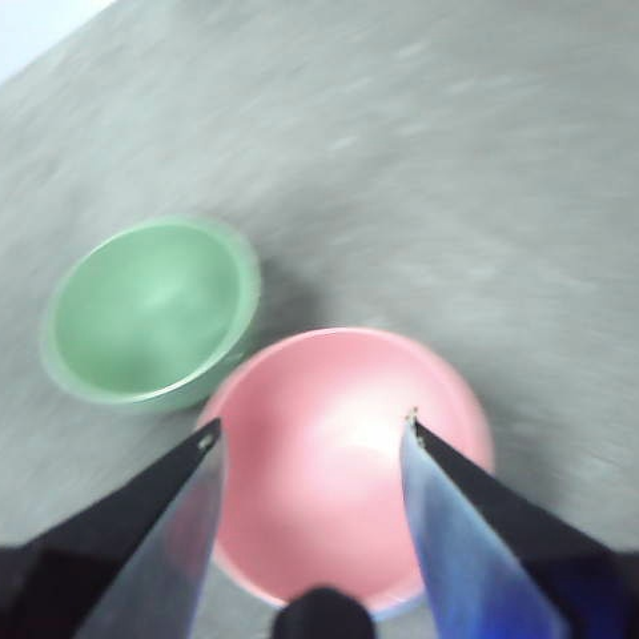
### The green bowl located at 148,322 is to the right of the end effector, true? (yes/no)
no

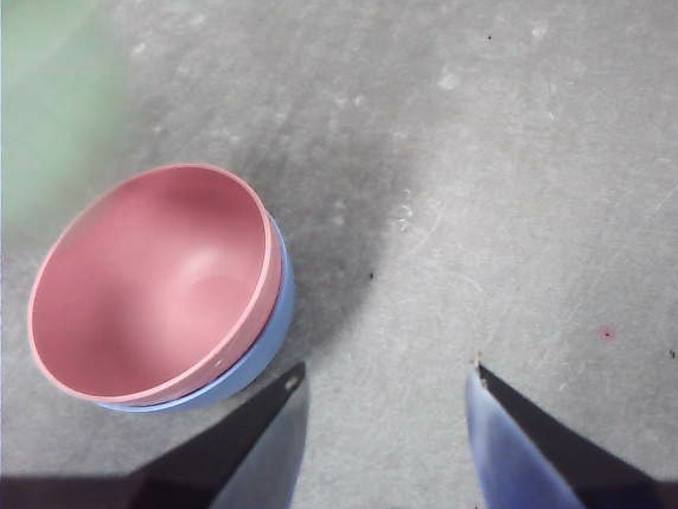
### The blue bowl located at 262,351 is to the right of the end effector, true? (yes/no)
no

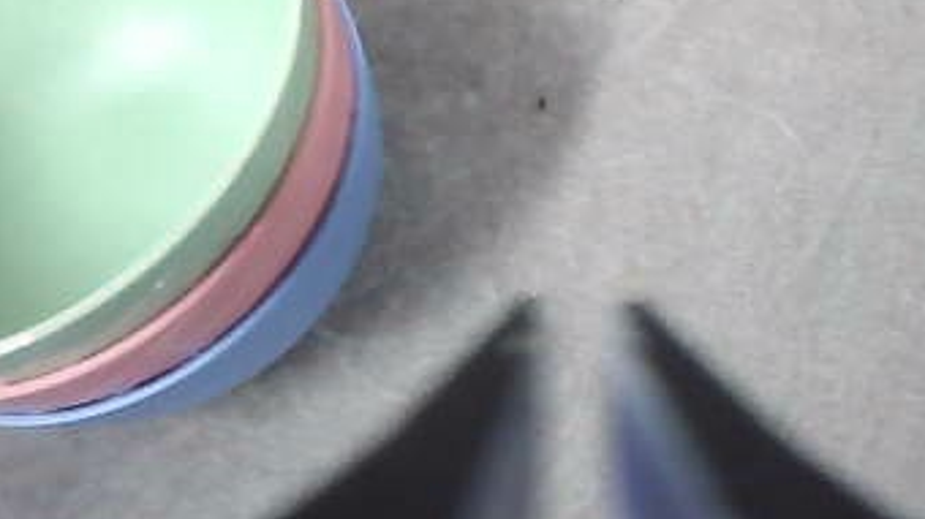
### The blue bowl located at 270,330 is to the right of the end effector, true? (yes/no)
no

